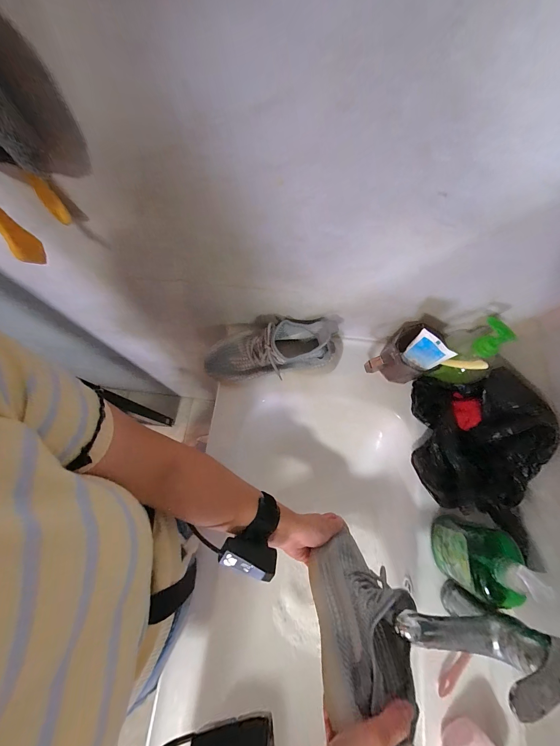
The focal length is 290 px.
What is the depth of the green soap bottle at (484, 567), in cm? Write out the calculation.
Opposite edges: (434, 518), (548, 599)
True span across the view ≈ 17.5 cm
Apparent span = √((548 - 434)² + (599 - 518)²) = 140 px
Depth = focal length · true span / apparent span = 290 · 17.5 / 140 = 36.2 cm
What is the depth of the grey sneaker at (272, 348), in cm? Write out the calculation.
Opposite edges: (205, 356), (341, 339)
True span across the view ≈ 23.4 cm
Apparent span = √((341 - 205)² + (356 - 339)²) = 137 px
Depth = focal length · true span / apparent span = 290 · 23.4 / 137 = 49.5 cm
